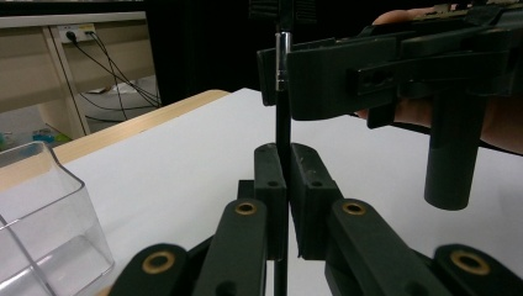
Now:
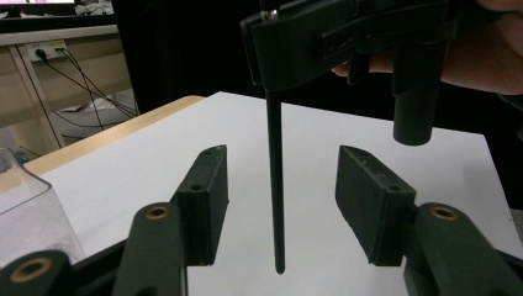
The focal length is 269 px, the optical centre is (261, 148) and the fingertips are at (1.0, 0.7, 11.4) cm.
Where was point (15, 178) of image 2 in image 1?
[45, 162]
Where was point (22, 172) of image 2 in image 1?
[57, 166]
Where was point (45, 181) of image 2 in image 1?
[78, 179]
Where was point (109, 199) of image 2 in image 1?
[133, 192]
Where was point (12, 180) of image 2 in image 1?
[42, 164]
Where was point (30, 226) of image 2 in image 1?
[62, 222]
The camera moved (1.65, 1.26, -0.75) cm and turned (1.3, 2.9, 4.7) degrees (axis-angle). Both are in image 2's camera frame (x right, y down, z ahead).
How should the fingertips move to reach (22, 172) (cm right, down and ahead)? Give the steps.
In image 1: (57, 166)
Lens distortion: small
Without the rotation = (57, 166) rotated by (-1.3, -2.9, -4.7) degrees = (37, 191)
Disparity in y = 191 − 172 = 19 px
Pixels from centre = 191 − 148 = 43 px
Depth = (focal length × move down − pixels from centre × move ahead) ÷ disparity = (269 × 1.26 − 43 × (-0.75)) ÷ 19 = (338.94 − (-32.25)) ÷ 19 = 371.19 ÷ 19 = 19.5 cm
Right of the camera ≈ -17.5 cm
Down from the camera ≈ 1.8 cm
From the fingertips = (right, down, depth) − fingertips = (-17.5, 1.8, 19.5) − (1.0, 0.7, 11.4) = (-18.5, 1.1, 8.1) cm
Between the fingers? no
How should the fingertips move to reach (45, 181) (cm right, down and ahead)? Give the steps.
In image 1: (78, 179)
Lens distortion: small
Without the rotation = (78, 179) rotated by (-1.3, -2.9, -4.7) degrees = (60, 203)
Disparity in y = 203 − 181 = 22 px
Pixels from centre = 203 − 148 = 55 px
Depth = (focal length × move down − pixels from centre × move ahead) ÷ disparity = (269 × 1.26 − 55 × (-0.75)) ÷ 22 = (338.94 − (-41.25)) ÷ 22 = 380.19 ÷ 22 = 17.3 cm
Right of the camera ≈ -14.1 cm
Down from the camera ≈ 2.2 cm
From the fingertips = (right, down, depth) − fingertips = (-14.1, 2.2, 17.3) − (1.0, 0.7, 11.4) = (-15.1, 1.5, 5.9) cm
Between the fingers? no
